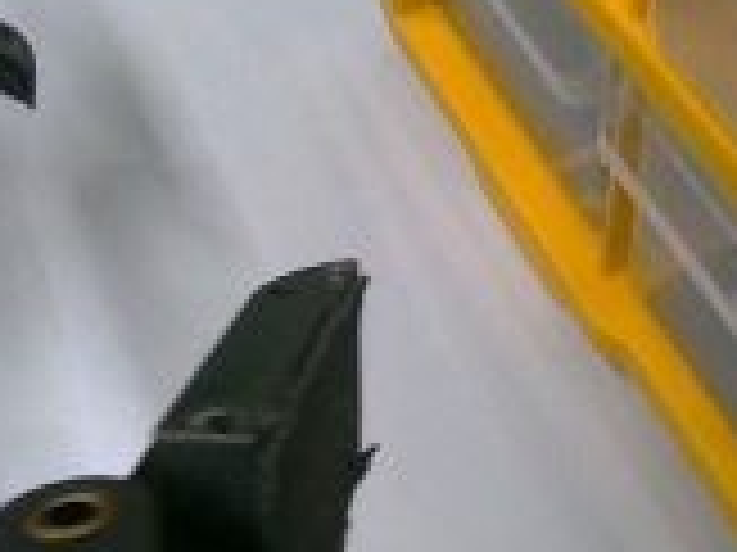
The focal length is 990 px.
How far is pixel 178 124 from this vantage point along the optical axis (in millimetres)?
352

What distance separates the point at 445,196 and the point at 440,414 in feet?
0.24

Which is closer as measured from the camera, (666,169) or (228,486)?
(228,486)

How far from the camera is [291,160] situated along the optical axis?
33.7cm

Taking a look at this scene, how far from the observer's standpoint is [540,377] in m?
0.28

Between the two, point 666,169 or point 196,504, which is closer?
point 196,504

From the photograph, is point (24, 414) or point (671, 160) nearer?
point (671, 160)

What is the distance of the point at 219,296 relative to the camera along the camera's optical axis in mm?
314

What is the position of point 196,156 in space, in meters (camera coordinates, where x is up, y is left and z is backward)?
(0.041, 0.057, -0.344)

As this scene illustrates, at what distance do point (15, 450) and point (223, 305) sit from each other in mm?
71

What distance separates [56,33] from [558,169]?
0.21 m

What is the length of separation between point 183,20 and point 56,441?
16.6cm

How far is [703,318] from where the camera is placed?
0.23m

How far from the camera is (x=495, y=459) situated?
0.893ft

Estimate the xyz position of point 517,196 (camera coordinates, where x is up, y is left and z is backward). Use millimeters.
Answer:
(23, -44, -281)

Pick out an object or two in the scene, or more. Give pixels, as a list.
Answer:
- bottom drawer [716,318]

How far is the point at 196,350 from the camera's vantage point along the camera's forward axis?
0.31m

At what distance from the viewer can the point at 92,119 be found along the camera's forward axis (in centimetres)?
36.0
